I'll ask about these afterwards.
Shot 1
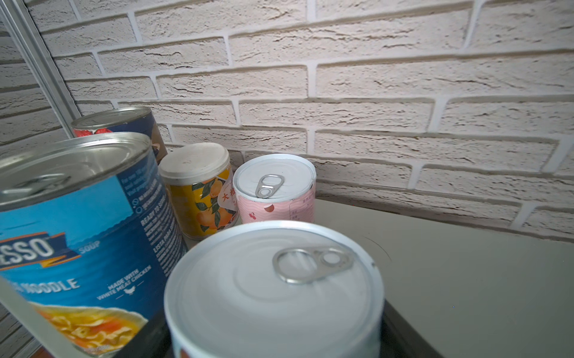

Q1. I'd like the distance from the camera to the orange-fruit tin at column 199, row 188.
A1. 17.8 cm

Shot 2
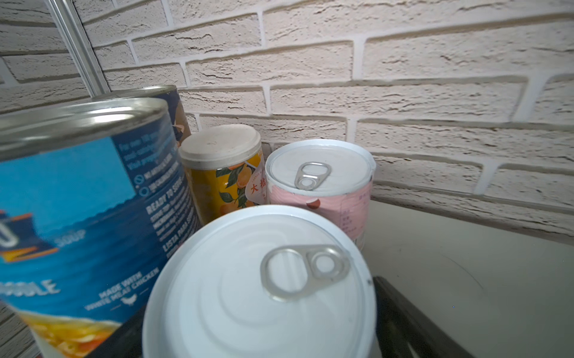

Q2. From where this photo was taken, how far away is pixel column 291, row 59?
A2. 29.7 cm

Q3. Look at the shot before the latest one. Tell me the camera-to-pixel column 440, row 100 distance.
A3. 26.7 cm

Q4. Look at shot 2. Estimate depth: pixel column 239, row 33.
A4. 31.3 cm

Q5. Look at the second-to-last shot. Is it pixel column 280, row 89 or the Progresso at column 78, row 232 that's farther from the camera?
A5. pixel column 280, row 89

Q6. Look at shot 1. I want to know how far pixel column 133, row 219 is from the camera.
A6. 10.9 cm

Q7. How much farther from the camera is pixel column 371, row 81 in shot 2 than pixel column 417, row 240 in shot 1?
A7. 8.0 cm

